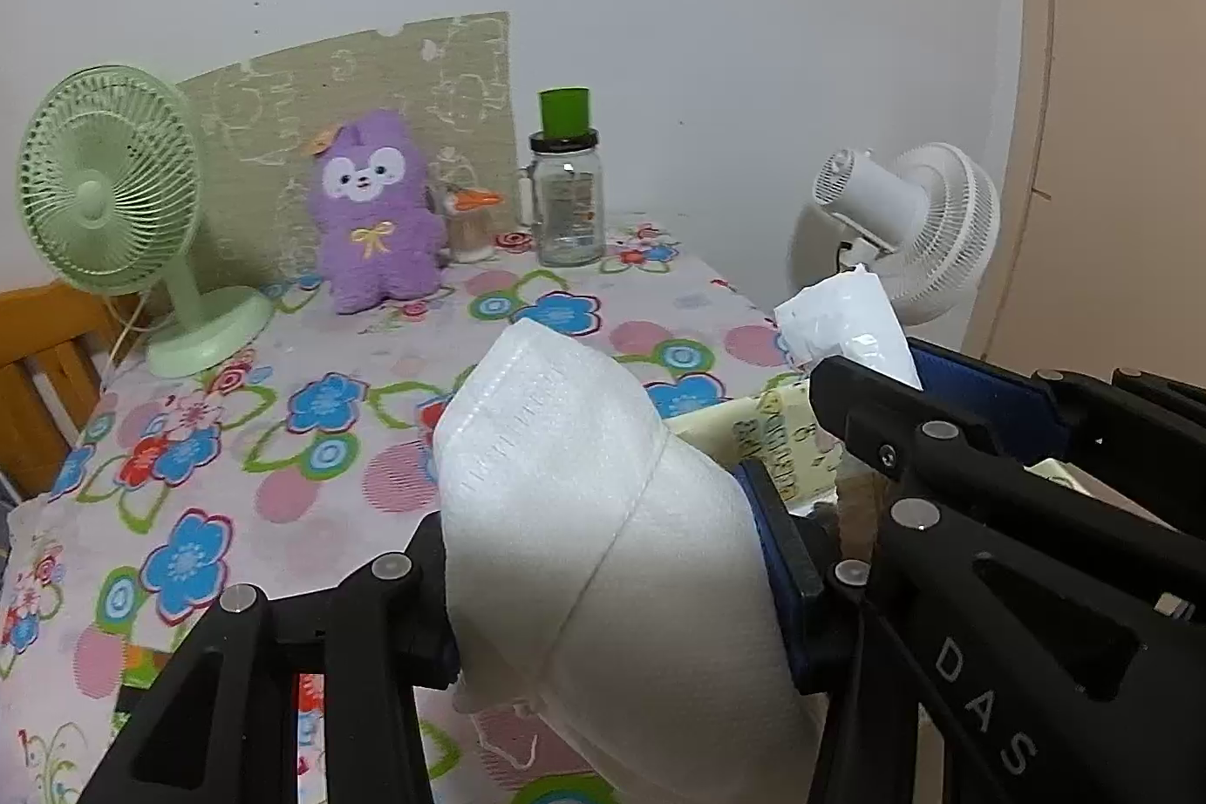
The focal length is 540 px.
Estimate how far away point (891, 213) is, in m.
0.666
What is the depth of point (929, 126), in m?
0.852
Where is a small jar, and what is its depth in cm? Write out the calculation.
Position in the image: (567, 173)
Opposite edges: (562, 137), (570, 266)
Size in the image = sqrt((570 - 562)**2 + (266 - 137)**2) = 129 px
True size ~ 13.8 cm
Distance = focal length * true size / size in the image = 540 * 13.8 / 129 = 57.8 cm
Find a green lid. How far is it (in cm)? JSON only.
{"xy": [562, 105], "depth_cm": 50.2}
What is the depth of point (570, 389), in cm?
8.6
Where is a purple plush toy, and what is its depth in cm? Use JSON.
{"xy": [383, 240], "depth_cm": 49.8}
